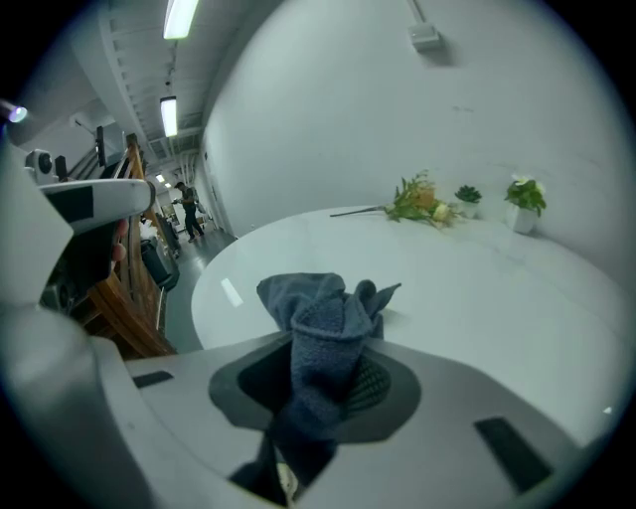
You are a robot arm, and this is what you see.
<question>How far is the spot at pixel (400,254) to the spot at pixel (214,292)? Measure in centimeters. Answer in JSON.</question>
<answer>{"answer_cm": 29.5}</answer>
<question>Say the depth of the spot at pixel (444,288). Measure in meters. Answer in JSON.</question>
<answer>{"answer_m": 0.146}</answer>
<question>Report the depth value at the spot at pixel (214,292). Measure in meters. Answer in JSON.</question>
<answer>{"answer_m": 0.198}</answer>
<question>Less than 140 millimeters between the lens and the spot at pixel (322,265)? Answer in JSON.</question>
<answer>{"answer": false}</answer>
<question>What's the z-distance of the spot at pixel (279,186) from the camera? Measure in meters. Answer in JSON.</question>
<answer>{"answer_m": 0.989}</answer>
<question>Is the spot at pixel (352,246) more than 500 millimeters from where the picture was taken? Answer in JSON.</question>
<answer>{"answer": false}</answer>
